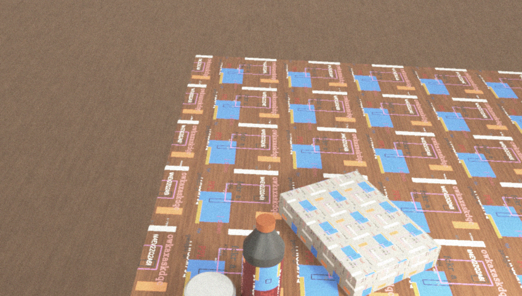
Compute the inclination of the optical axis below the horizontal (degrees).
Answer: 34
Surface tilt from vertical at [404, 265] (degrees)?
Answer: 0
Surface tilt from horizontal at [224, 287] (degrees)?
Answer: 0
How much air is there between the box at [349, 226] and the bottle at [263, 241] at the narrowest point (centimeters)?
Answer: 10.4
